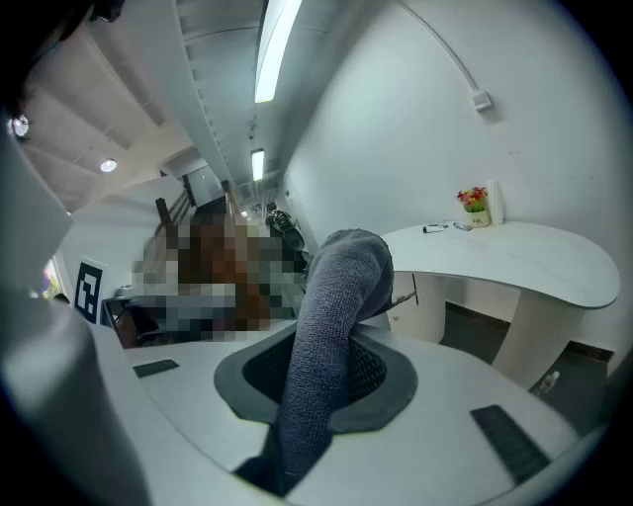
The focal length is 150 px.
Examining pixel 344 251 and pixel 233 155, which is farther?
pixel 233 155

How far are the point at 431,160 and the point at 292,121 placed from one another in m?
2.075

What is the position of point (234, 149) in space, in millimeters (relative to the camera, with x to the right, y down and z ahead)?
(-1380, -1653, 2011)

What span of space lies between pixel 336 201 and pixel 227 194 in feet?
6.707

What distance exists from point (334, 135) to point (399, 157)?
777mm

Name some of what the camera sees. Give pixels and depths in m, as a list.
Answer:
- blue-grey cloth (331, 316): 0.080 m

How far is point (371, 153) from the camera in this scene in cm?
106.0

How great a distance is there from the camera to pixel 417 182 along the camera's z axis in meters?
0.849

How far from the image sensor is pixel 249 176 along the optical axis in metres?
3.189

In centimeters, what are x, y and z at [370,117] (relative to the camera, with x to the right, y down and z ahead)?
(38.8, -99.4, 86.9)

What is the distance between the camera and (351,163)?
4.308ft

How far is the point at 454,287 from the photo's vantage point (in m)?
0.979

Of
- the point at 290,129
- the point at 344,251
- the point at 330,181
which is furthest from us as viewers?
the point at 290,129

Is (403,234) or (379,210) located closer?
(403,234)

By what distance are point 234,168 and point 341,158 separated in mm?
2377

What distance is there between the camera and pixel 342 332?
78 millimetres

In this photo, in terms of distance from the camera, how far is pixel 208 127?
1.151 m

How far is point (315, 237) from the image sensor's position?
3320 mm
